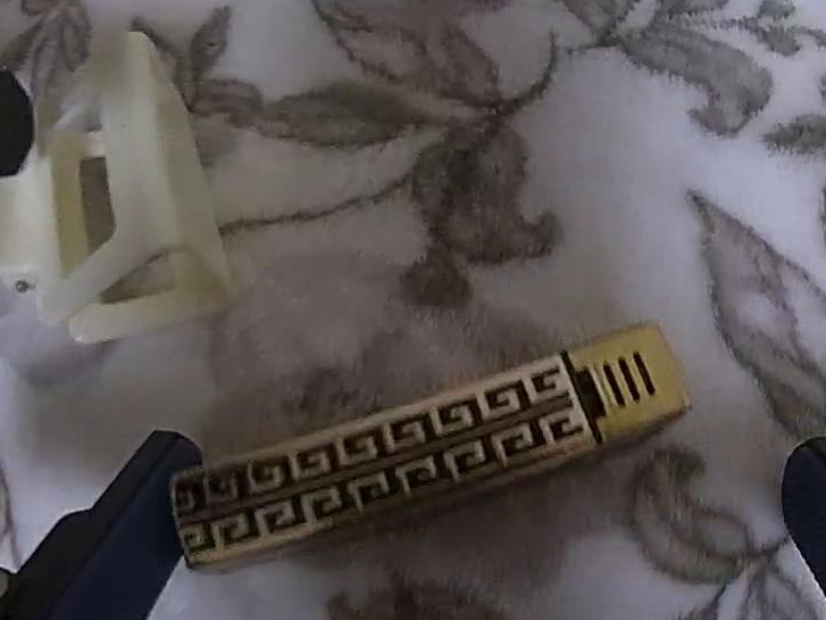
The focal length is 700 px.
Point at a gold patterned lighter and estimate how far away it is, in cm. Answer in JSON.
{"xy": [358, 476], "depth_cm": 9.5}
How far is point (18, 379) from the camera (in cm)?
11.8
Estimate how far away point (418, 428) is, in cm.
9.7
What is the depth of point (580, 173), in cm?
13.6
